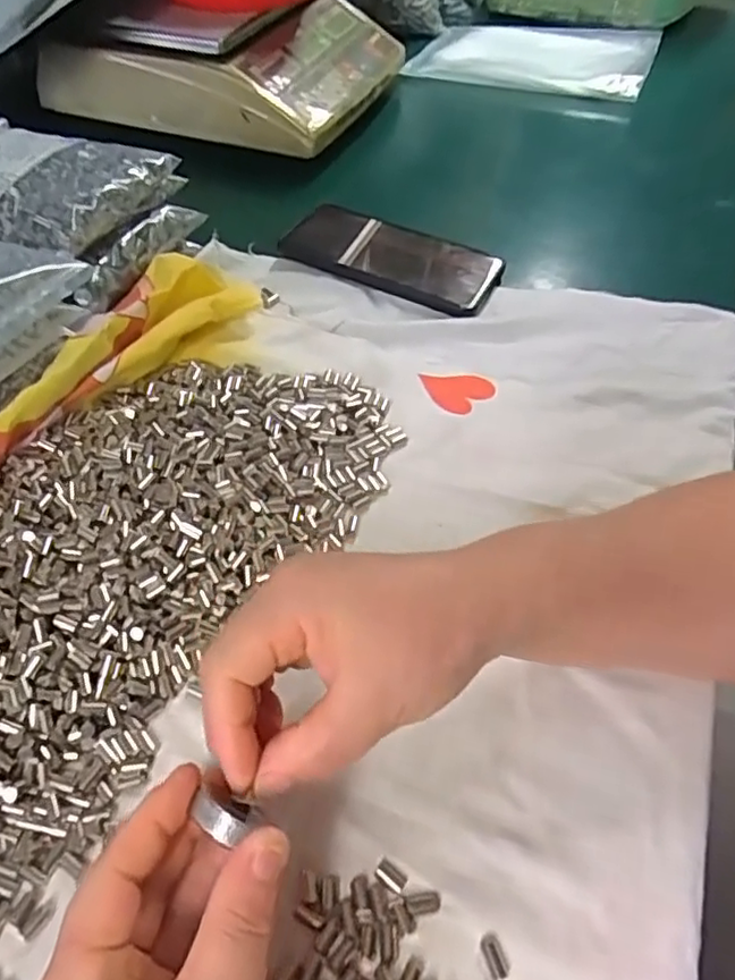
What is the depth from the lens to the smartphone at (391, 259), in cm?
53.6
